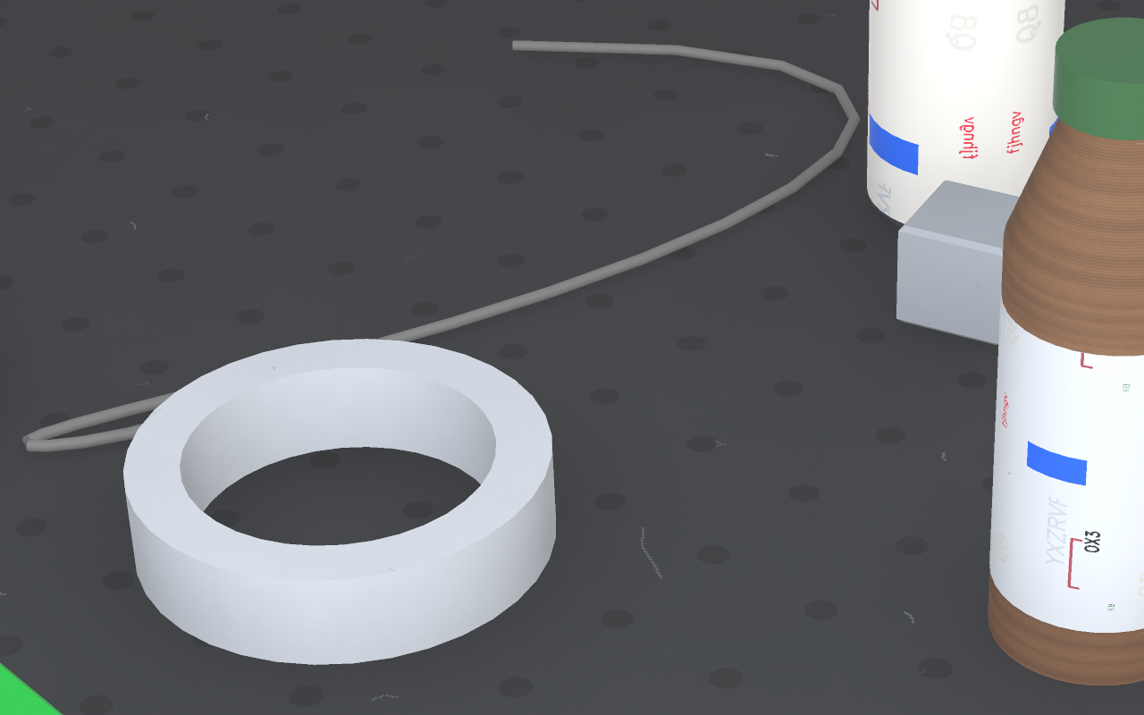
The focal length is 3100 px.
- the depth at the cube at (x=954, y=262)? Answer in a sentence.
- I'd estimate 31.8 inches.
- Distance from camera to point (x=1084, y=64): does it exceed 40 inches?
- No
- Let me know the depth of point (x=866, y=53). Answer in a sentence.
- It's roughly 37.9 inches from the lens.
